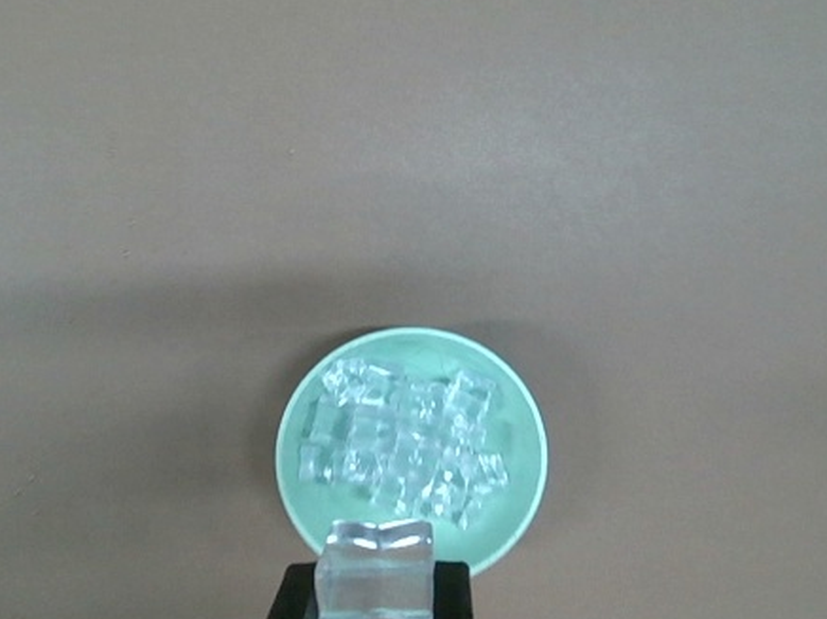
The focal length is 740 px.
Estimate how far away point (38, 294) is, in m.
0.399
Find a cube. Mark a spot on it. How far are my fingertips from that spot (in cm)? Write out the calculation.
Where the fingertips would meet: pixel (376, 603), depth ≈ 16.4 cm
Cube: pixel (377, 583), depth ≈ 14.6 cm
Forward = object depth − fingertip depth = 14.6 − 16.4 = -1.8 cm
Right of the fingertips ≈ 0.1 cm
Down from the fingertips ≈ -1.0 cm
Straight-line distance = √(forward² + right² + down²) = √((-1.8)² + 0.1² + (-1.0)²) = 2.1 cm
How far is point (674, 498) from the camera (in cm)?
42.5
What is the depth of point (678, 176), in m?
0.397
